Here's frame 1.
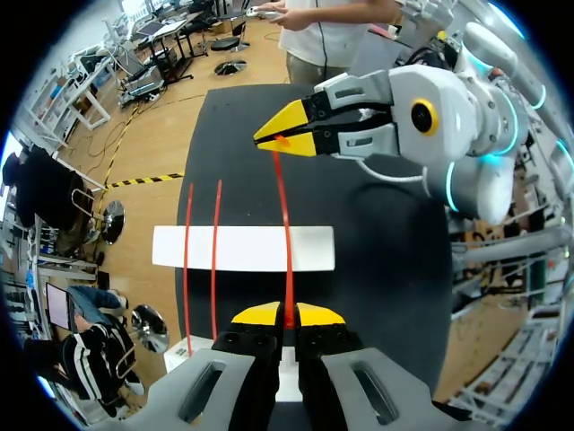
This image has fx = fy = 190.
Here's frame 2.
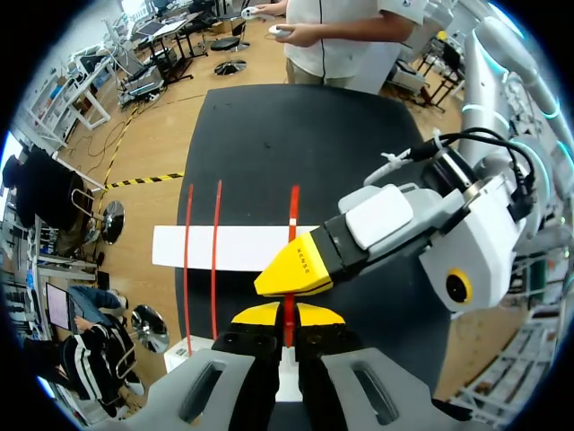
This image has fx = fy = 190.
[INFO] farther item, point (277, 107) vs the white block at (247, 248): point (277, 107)
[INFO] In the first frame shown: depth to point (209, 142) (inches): 16.0
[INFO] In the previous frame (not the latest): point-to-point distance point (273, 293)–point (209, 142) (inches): 14.8
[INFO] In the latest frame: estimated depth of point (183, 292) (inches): 12.8
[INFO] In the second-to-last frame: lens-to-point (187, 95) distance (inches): 55.5
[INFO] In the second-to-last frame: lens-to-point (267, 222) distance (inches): 14.7
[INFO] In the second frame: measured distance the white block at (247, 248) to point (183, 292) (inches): 8.2
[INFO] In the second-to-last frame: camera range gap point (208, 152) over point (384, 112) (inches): 10.4
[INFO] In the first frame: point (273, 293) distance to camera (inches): 13.5
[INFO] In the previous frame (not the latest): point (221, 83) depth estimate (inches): 57.9
